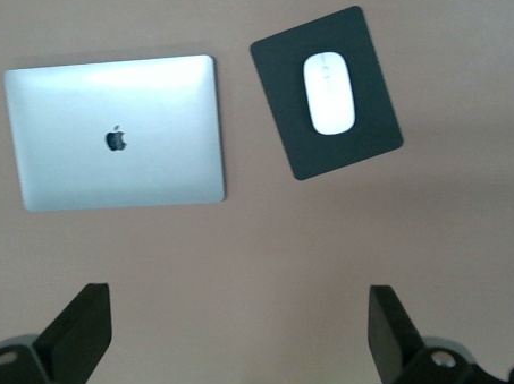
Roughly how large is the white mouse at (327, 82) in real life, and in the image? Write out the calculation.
Real size ≈ 11.2 cm
Endpoints: (322, 52), (336, 134)
Size in the image = √((336 - 322)² + (134 - 52)²) = 83 px
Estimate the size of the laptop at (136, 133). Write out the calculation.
Real size ≈ 30.7 cm
Endpoints: (14, 143), (218, 127)
Size in the image = √((218 - 14)² + (143 - 127)²) = 205 px
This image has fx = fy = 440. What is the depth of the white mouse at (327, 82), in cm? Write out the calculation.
Depth = focal length · real size / size in the image = 440 · 11.2 / 83 = 59.4 cm
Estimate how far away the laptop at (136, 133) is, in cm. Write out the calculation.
Depth = focal length · real size / size in the image = 440 · 30.7 / 205 = 65.9 cm
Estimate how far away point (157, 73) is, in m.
0.616
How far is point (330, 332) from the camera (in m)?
0.677
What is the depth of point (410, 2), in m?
0.597
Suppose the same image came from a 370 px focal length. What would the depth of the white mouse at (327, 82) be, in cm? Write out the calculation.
Depth = focal length · real size / size in the image = 370 · 11.2 / 83 = 49.9 cm
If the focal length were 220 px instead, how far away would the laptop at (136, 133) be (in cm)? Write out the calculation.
Depth = focal length · real size / size in the image = 220 · 30.7 / 205 = 32.9 cm
